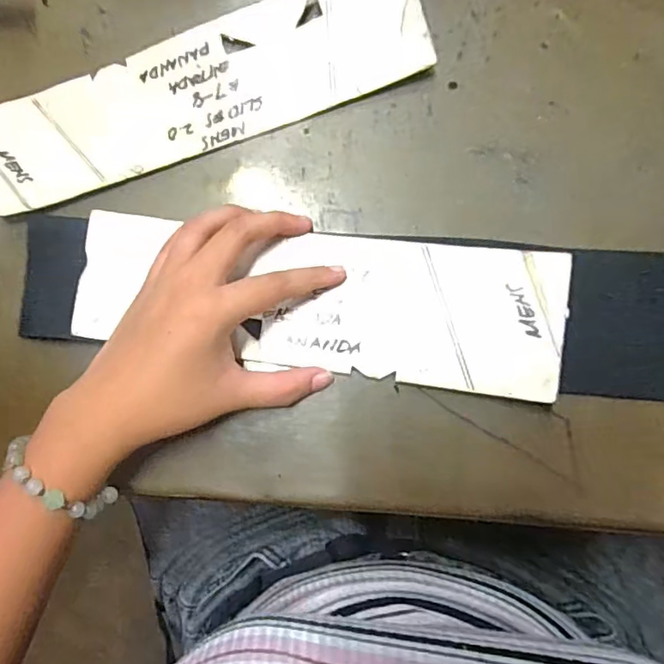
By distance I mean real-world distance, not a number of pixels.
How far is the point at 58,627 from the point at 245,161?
1.079 metres

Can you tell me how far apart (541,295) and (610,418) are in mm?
74

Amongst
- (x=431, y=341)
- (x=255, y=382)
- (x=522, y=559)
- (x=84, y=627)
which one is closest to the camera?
(x=255, y=382)

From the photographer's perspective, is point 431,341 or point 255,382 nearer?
point 255,382

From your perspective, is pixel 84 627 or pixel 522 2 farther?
pixel 84 627

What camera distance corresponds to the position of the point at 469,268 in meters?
0.311

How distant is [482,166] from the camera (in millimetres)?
327

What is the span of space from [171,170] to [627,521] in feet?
1.028

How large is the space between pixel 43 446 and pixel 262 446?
11.9 centimetres

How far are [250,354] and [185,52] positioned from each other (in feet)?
0.621

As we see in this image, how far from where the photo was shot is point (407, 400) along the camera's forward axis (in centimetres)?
31.2

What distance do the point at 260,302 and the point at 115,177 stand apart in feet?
0.429

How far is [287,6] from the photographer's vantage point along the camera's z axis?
1.068 feet

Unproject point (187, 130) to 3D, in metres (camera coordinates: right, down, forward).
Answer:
(-0.090, -0.122, 0.322)

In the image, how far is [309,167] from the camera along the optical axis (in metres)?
0.325

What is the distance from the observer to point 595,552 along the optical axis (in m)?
0.453

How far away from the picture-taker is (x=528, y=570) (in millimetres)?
429

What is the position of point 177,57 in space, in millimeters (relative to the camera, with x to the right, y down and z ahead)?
(-97, -169, 325)

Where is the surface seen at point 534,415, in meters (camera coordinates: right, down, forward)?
(0.101, 0.044, 0.314)

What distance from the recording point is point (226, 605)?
41.5 cm

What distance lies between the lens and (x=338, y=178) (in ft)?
1.065

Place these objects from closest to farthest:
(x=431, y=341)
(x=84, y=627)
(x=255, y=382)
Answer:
(x=255, y=382) → (x=431, y=341) → (x=84, y=627)
